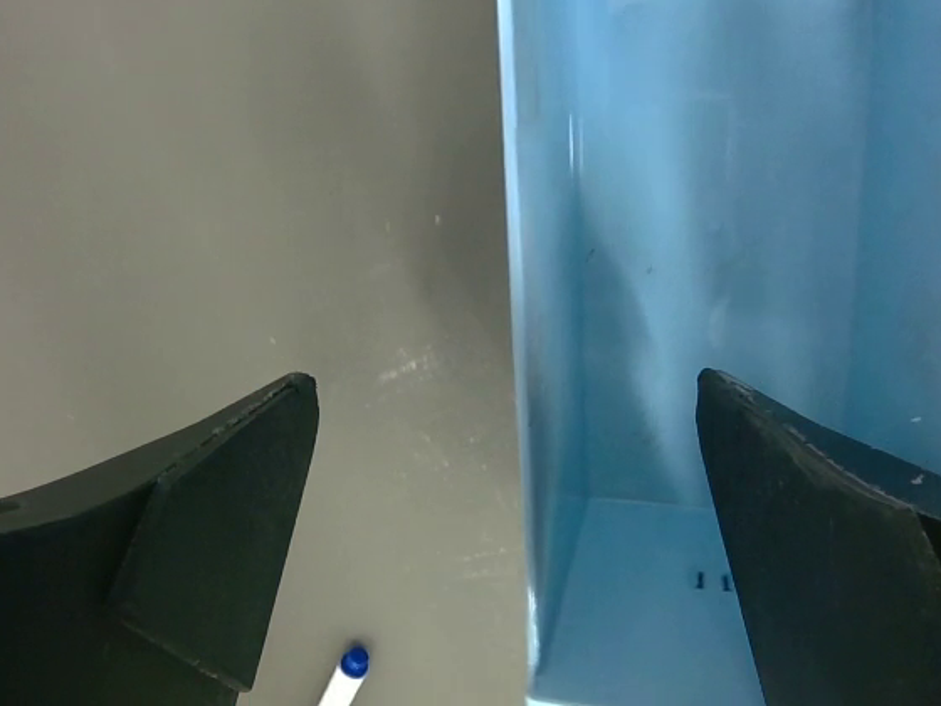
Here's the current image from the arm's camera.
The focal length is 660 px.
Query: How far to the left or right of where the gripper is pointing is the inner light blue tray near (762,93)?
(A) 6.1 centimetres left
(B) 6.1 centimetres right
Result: B
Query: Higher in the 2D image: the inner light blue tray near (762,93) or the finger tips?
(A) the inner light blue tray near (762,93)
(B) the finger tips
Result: A
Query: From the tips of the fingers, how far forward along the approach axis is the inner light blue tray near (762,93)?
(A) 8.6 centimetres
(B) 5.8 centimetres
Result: B
